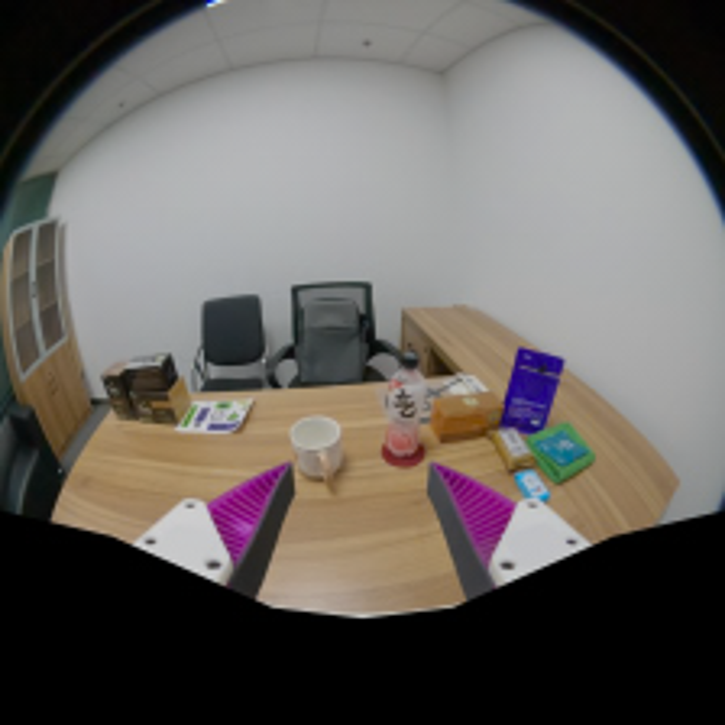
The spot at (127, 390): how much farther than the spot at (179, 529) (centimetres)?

About 48.8 centimeters

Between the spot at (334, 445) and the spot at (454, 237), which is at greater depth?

The spot at (454, 237)

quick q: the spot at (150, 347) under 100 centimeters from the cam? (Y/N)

N

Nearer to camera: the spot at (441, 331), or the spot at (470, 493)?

The spot at (470, 493)

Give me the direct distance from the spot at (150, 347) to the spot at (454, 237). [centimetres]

About 228.8 centimeters

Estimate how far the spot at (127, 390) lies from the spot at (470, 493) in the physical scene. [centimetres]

About 81.7 centimeters

